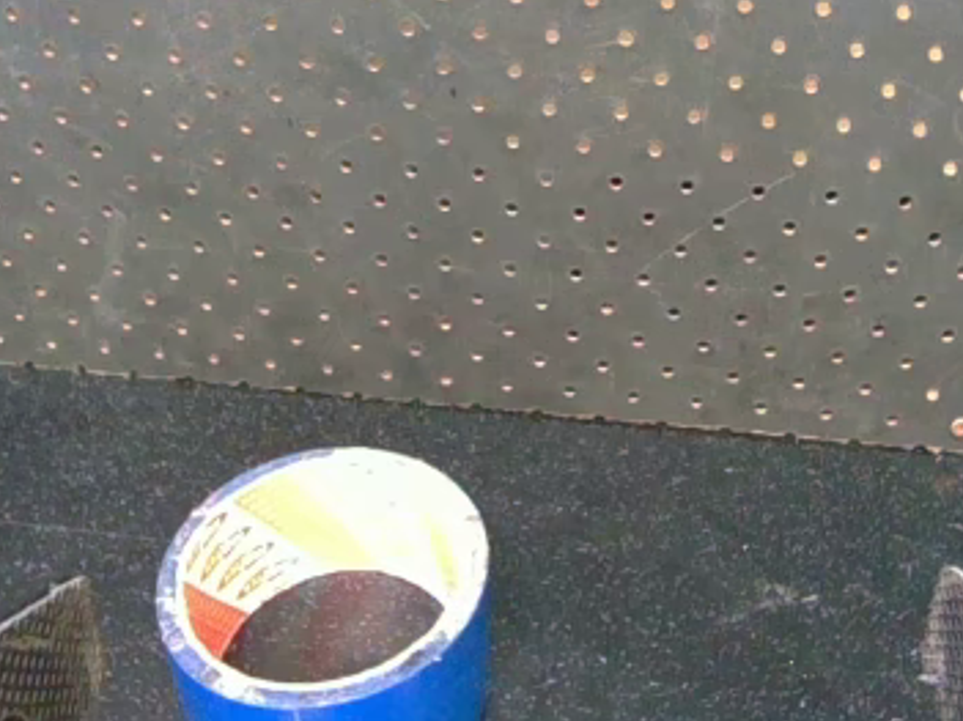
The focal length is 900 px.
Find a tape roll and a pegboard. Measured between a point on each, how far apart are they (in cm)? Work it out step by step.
Tape roll: at (344, 524), depth ≈ 28.8 cm
Pegboard: at (797, 124), depth ≈ 31.4 cm
Gap across the image ≈ 20.4 cm
Depth gap = 31.4 − 28.8 = 2.6 cm
Straight-line distance = √(gap across the image² + depth gap²) = √(20.4² + 2.6²) = 20.6 cm
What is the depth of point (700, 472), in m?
0.348
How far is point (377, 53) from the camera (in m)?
0.325
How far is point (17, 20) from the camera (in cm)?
33.9
